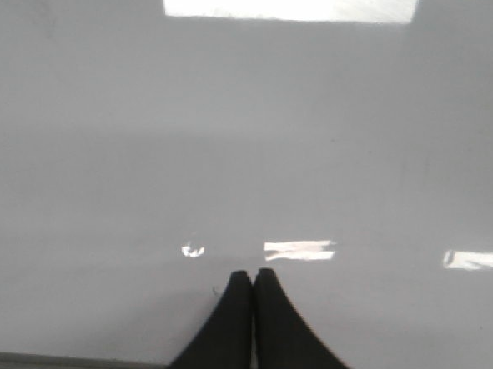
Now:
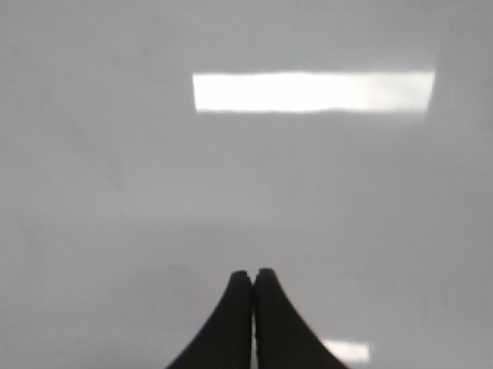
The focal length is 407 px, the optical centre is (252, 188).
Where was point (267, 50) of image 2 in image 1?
out of view
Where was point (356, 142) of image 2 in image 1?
out of view
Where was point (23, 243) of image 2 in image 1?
out of view
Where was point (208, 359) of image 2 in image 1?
on the gripper
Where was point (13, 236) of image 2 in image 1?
out of view
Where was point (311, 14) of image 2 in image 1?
out of view
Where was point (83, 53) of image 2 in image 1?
out of view
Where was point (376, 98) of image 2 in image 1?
out of view
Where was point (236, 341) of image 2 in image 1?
on the gripper
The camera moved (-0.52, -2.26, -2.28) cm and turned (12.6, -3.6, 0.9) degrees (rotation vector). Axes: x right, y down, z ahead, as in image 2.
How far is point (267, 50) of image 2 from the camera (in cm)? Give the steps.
In image 1: out of view, so can't triangulate
Depth by eye ≈ 20.9 cm
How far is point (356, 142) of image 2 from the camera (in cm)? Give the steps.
In image 1: out of view, so can't triangulate
Depth by eye ≈ 19.4 cm
